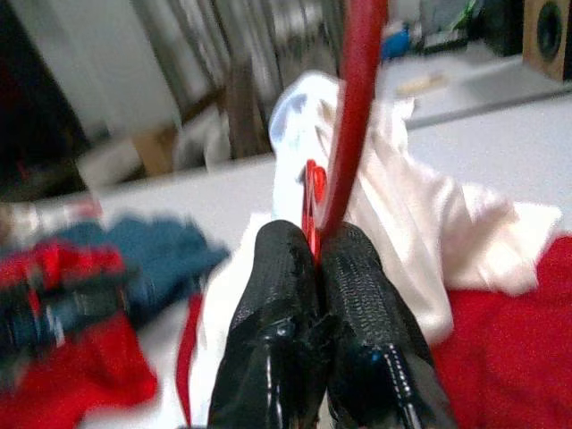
**Question:** Estimate the extra distance from the camera to pixel (514, 229) compared with pixel (433, 211).
a: 12.7 centimeters b: 7.2 centimeters
**Answer:** b: 7.2 centimeters

**Question:** For this image, determine the depth of pixel (175, 228).
a: 52.3 centimeters b: 34.6 centimeters
**Answer:** a: 52.3 centimeters

**Question:** From this vantage point, how far off is pixel (168, 301)?
a: 106.7 centimeters b: 44.1 centimeters c: 28.3 centimeters d: 68.6 centimeters
**Answer:** b: 44.1 centimeters

**Question:** Which of the two, pixel (170, 229) or pixel (540, 327), is further from the camera?
a: pixel (170, 229) b: pixel (540, 327)
**Answer:** a: pixel (170, 229)

**Question:** So how far is pixel (540, 327) from pixel (433, 211)?
a: 6.1 centimeters b: 25.0 centimeters c: 12.3 centimeters d: 3.0 centimeters
**Answer:** c: 12.3 centimeters

**Question:** Estimate how far from the lens pixel (543, 329) is.
a: 13.0 centimeters b: 27.2 centimeters c: 6.2 centimeters
**Answer:** b: 27.2 centimeters

